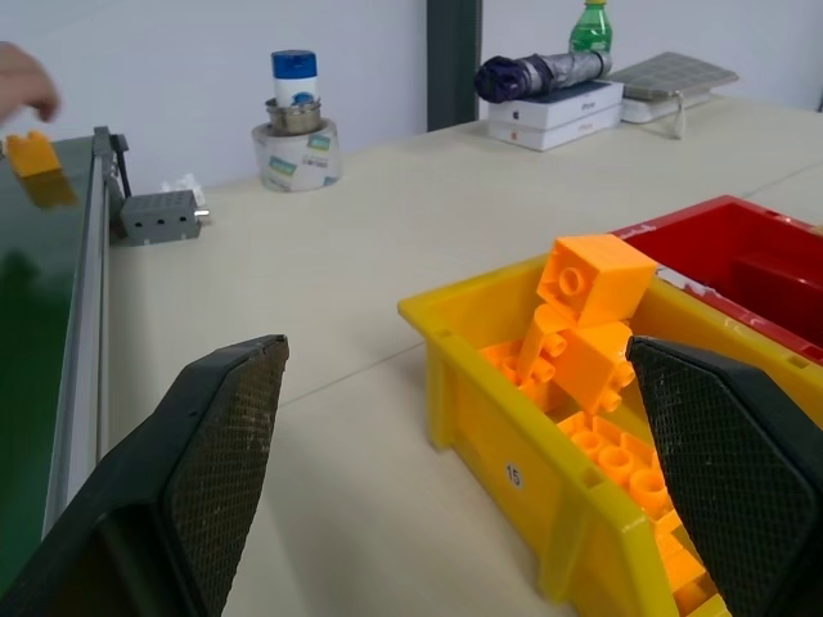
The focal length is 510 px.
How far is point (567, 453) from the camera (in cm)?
16.0
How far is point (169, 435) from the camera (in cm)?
6.4
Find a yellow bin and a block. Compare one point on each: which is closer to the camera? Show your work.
Yellow bin: at (589, 536), depth ~ 15.7 cm
Block: at (596, 279), depth ~ 21.7 cm
Comparison: 15.7 < 21.7
Closer to the camera: yellow bin
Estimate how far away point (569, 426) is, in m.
0.228
